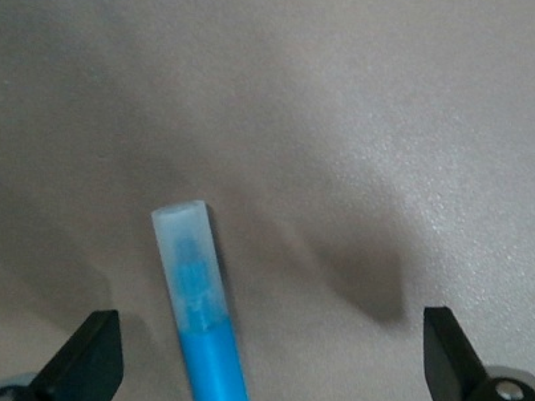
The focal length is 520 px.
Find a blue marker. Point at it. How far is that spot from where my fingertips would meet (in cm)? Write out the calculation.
Where the fingertips would meet: at (273, 317), depth ≈ 16.4 cm
Blue marker: at (207, 348), depth ≈ 14.4 cm
Forward = object depth - fingertip depth = 14.4 - 16.4 = -2.0 cm
Right of the fingertips ≈ -1.7 cm
Down from the fingertips ≈ 0.2 cm
Total distance = √(forward² + right² + down²) = √((-2.0)² + (-1.7)² + 0.2²) = 2.6 cm
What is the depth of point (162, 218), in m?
0.144
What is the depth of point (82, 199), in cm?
14.9
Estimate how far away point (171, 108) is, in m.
0.149
